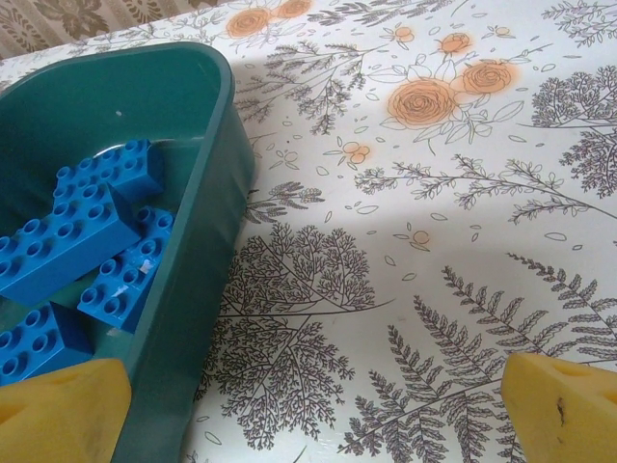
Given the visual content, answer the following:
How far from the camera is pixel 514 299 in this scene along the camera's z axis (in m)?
0.160

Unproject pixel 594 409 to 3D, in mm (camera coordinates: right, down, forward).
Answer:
(50, 31, 65)

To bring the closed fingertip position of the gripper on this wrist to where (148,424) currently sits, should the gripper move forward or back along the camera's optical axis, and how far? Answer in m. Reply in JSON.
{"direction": "forward", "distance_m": 0.034}

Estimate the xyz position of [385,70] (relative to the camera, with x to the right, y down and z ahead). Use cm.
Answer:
(4.9, -10.6, 24.9)

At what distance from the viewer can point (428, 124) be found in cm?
21.7

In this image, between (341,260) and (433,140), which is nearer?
(341,260)

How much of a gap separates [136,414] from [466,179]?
0.177 metres

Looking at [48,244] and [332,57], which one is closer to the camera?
[48,244]

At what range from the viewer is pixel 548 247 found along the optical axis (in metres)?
0.167

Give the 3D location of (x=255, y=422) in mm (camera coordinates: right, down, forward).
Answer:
(-24, 82, 161)

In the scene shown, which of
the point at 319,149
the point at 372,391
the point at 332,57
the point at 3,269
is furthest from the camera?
the point at 332,57

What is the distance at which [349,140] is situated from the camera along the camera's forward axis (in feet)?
0.743

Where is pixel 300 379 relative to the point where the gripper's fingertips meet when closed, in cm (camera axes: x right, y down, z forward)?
(-0.6, 3.0, 7.2)

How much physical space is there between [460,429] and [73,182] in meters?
0.251

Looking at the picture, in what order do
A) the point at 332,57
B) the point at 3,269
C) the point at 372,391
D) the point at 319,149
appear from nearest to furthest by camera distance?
the point at 372,391 → the point at 3,269 → the point at 319,149 → the point at 332,57

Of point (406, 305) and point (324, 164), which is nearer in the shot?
point (406, 305)

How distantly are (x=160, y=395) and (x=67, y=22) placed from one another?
42.6 cm

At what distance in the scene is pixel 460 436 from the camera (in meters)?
0.141

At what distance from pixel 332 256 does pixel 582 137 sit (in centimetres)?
14.1

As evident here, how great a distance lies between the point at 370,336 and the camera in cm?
16.7

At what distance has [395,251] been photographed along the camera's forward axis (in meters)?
0.184

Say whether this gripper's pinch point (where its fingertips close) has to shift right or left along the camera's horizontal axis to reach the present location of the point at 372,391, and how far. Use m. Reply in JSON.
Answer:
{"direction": "right", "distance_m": 0.024}

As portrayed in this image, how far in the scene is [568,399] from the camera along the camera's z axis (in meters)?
0.072

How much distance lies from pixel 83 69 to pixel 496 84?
9.66 inches

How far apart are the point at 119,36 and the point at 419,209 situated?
0.349 meters

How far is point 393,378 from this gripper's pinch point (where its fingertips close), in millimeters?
76

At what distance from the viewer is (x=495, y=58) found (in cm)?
23.0
